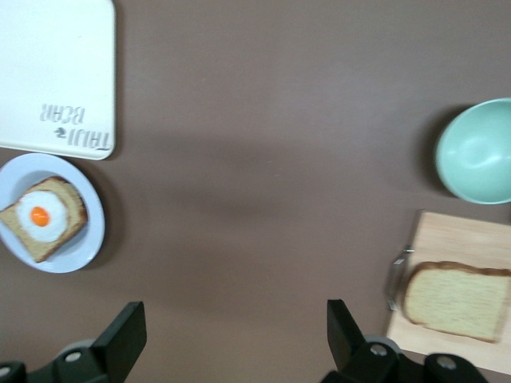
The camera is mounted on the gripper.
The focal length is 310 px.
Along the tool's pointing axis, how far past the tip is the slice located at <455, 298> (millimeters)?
282 millimeters ahead.
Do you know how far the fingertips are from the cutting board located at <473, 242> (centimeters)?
About 44.6 centimeters straight-line.
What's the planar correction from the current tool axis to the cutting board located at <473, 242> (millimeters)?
Go 337 millimeters to the right and 50 millimeters down.
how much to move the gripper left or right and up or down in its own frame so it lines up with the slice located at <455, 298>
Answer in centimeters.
The alignment correction needed for the slice located at <455, 298> in the gripper's frame is 31.4 centimeters to the right and 13.5 centimeters down.
